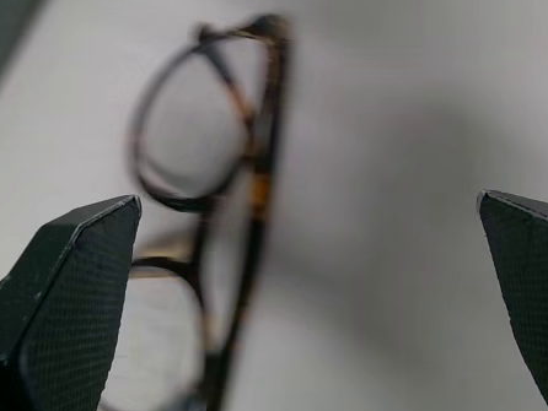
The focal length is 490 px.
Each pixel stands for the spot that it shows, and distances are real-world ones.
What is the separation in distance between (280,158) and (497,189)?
0.061 metres

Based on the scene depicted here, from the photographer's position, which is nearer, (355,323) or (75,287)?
(75,287)

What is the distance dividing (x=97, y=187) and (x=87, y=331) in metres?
0.083

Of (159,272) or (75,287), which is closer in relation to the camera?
(75,287)

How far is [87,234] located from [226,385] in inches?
3.21

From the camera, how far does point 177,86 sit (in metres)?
0.153

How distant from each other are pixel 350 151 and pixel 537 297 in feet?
0.243

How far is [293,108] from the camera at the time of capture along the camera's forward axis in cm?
14.9

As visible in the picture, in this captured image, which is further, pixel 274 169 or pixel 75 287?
pixel 274 169

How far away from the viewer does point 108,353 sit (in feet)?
0.277

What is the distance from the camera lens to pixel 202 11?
15.5 cm

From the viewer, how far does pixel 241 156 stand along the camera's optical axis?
14.9 centimetres

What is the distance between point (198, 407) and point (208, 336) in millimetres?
20

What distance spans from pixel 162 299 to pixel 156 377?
0.071ft

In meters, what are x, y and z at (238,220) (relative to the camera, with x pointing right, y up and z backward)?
(-0.010, -0.004, -0.146)

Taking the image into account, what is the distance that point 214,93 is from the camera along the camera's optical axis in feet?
0.497

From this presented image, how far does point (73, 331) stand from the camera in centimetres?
6.9

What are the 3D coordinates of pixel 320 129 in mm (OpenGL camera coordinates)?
(14, 23, -148)

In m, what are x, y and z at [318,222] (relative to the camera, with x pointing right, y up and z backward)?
(0.013, -0.005, -0.144)

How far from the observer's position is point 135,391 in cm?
14.2

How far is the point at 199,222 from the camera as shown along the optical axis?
14.7cm
